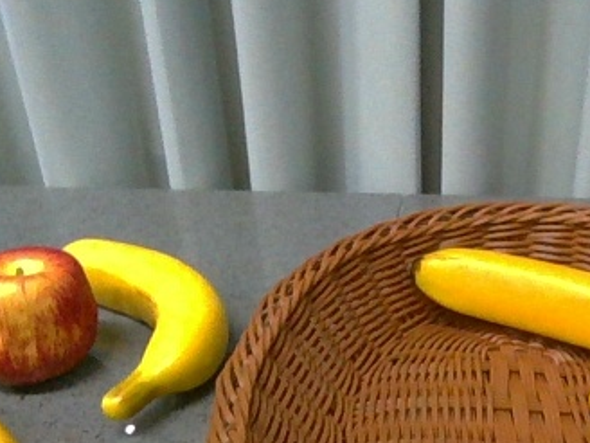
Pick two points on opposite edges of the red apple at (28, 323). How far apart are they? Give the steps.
Real span ≈ 7.2 cm
Endpoints: (13, 248), (40, 381)
Apparent span = sqrt((40 - 13)^2 + (381 - 248)^2) = 136 px
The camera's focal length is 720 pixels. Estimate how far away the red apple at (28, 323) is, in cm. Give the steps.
Distance = focal length * real span / apparent span = 720 * 7.2 / 136 = 38.1 cm
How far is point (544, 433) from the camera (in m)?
0.332
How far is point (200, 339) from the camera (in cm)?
36.6
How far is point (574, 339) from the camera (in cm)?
36.9
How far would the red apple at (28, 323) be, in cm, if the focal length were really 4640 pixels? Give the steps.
Distance = focal length * real span / apparent span = 4640 * 7.2 / 136 = 245.6 cm
